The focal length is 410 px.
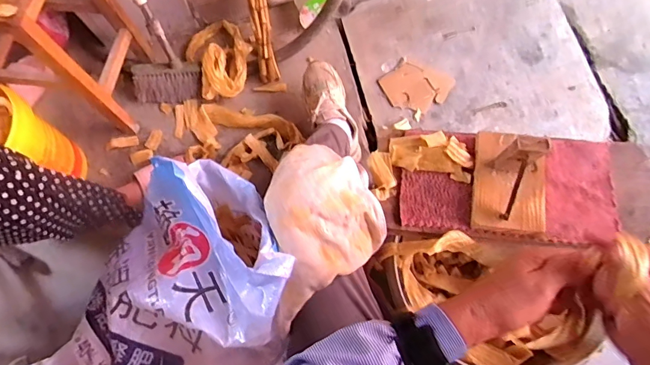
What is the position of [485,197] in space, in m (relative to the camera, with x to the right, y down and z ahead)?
(0.220, 0.021, 0.566)

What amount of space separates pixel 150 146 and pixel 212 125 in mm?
159

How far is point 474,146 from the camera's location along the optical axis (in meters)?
0.598

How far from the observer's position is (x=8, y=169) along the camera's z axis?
57.1cm

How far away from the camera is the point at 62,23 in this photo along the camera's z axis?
1.073m

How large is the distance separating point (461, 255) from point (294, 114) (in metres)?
0.537

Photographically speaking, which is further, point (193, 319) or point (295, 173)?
point (295, 173)

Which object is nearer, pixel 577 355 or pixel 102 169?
pixel 577 355

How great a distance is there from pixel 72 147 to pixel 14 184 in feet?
1.315

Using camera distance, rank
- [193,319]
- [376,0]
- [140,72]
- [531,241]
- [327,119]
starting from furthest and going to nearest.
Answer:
1. [376,0]
2. [140,72]
3. [327,119]
4. [531,241]
5. [193,319]

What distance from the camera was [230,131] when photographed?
0.983 meters

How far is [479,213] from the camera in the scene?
558 millimetres

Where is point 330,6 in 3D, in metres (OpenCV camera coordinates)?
(0.011, -0.382, 0.892)

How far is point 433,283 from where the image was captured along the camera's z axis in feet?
2.118

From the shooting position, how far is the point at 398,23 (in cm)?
103.8

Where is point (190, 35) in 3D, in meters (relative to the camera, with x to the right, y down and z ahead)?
(-0.355, -0.389, 1.083)

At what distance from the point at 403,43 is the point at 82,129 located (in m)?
0.837

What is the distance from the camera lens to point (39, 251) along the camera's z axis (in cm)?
93.2

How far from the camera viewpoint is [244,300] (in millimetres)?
481

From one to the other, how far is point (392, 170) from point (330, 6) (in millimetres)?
470

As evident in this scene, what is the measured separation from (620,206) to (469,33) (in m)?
0.593

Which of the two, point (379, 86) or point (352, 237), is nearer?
point (352, 237)

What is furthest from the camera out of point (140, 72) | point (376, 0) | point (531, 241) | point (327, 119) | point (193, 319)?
point (376, 0)
